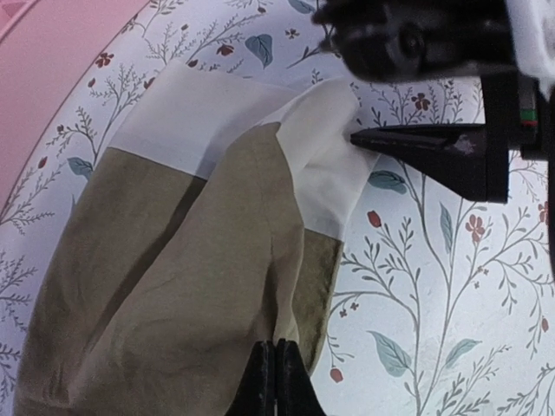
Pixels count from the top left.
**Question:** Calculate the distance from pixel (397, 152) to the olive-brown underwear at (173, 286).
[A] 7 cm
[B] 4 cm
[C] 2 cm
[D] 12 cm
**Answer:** [D]

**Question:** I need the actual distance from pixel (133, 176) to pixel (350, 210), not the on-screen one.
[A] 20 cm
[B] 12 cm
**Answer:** [B]

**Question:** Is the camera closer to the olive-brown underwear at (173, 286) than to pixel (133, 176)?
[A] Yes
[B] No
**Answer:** [A]

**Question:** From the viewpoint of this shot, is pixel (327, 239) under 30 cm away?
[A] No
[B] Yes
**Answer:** [B]

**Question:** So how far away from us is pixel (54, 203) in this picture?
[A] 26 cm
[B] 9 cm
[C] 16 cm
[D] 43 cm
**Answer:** [C]

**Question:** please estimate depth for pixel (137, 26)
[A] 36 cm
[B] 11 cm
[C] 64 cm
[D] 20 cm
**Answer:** [D]

